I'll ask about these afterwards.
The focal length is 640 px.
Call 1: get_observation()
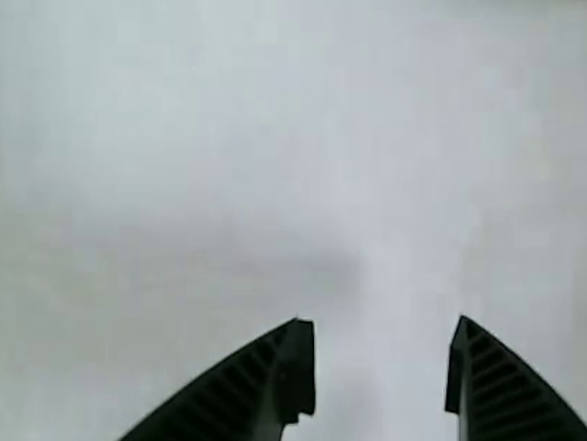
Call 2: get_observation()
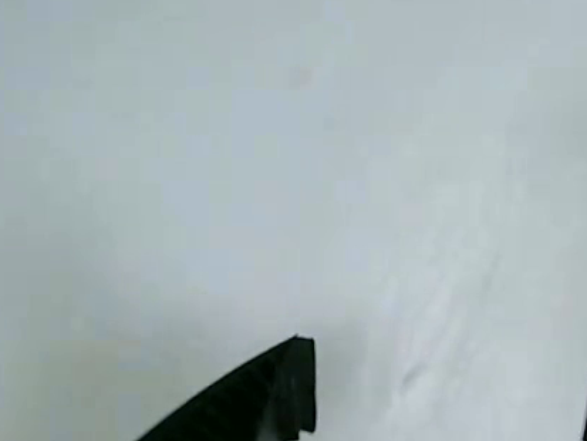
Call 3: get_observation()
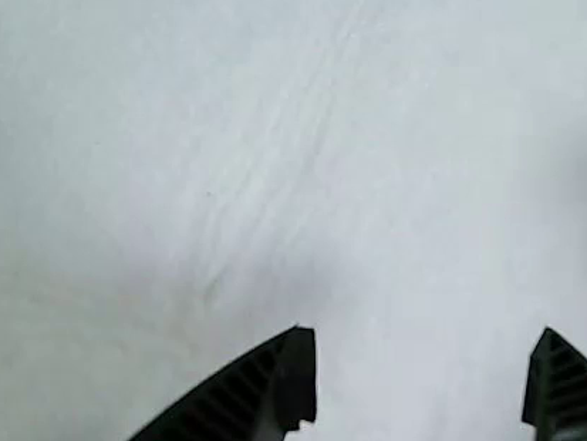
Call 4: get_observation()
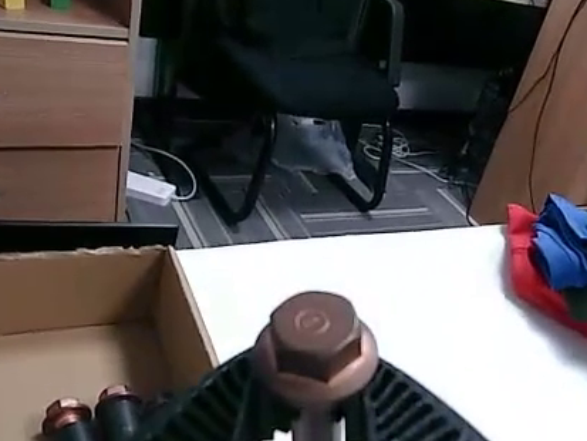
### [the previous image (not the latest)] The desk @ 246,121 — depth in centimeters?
It's 20.8 cm away.

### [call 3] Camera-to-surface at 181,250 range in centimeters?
The camera is 18.9 cm from the surface at 181,250.

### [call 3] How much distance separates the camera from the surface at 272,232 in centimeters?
19.2 cm, roughly.

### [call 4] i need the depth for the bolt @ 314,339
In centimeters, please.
The camera is 11.3 cm from the bolt @ 314,339.

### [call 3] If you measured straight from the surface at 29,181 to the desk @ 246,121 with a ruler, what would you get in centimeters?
Roughly 6.7 cm in a straight line.

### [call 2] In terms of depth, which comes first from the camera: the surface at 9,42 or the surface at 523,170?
The surface at 523,170 is the nearer one.

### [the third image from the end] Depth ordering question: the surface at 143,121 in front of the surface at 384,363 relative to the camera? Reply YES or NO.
NO.

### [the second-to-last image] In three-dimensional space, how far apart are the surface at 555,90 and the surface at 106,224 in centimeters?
15.4 cm or so.

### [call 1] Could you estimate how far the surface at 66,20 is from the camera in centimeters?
Maybe 17.0 cm.

